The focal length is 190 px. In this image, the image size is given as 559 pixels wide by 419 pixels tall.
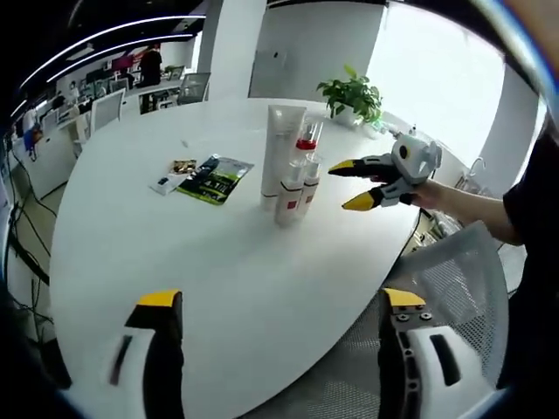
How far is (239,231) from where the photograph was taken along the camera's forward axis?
293mm

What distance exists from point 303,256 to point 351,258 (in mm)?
87

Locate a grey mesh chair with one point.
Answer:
(437,279)

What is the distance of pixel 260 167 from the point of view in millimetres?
441

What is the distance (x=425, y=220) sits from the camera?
6.169 feet

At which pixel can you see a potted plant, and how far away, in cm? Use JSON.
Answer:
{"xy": [349, 92], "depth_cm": 80.4}

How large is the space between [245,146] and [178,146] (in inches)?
8.12

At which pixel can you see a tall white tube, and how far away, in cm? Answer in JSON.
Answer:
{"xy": [279, 144], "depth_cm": 25.4}

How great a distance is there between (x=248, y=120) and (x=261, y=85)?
309.6 cm

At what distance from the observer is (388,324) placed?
0.218 feet

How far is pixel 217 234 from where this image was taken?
0.281 metres

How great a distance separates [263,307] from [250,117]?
2.471 ft

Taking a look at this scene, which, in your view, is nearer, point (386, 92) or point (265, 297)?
point (265, 297)

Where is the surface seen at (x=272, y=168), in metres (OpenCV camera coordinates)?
(-0.017, -0.064, 0.280)

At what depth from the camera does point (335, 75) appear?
207.6 centimetres

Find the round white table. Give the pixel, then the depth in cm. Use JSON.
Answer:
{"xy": [175, 253], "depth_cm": 23.8}

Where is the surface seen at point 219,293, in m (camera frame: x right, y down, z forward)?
(-0.083, 0.110, 0.214)

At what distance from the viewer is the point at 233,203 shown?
1.100 feet

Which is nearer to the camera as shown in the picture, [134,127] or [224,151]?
[224,151]

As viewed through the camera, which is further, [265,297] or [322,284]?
[322,284]

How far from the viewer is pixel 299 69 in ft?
7.820

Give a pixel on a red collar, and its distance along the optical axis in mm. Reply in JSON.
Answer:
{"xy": [306, 148], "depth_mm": 286}
